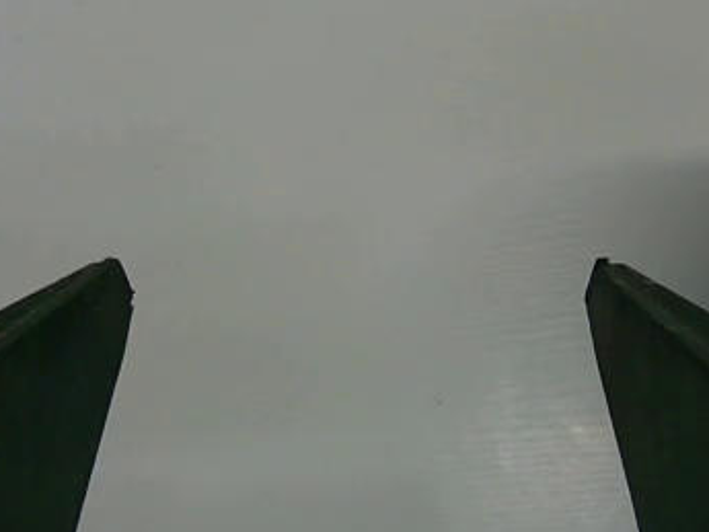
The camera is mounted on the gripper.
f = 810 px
1. At what distance from the camera does the spot at (x=572, y=383) appear (cm)? Digits only.
32
2. How far apart, point to point, are the spot at (x=687, y=11) and the spot at (x=177, y=387) (cm)? Digits only.
29
3. Depth difference? the spot at (x=177, y=387) vs. the spot at (x=38, y=391). (Unit: cm) Digits only.
21
